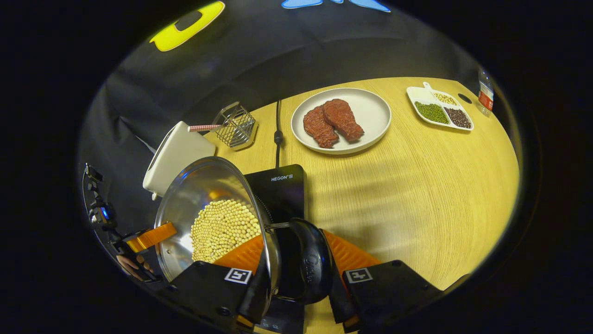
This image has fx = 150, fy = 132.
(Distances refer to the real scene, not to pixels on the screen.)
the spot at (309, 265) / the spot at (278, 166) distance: 8.4 inches
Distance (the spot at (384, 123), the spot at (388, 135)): 1.0 inches
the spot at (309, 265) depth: 2.9 inches
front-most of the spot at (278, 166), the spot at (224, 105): the spot at (278, 166)
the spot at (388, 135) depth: 9.1 inches
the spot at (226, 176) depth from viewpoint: 7.1 inches
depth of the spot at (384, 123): 9.0 inches
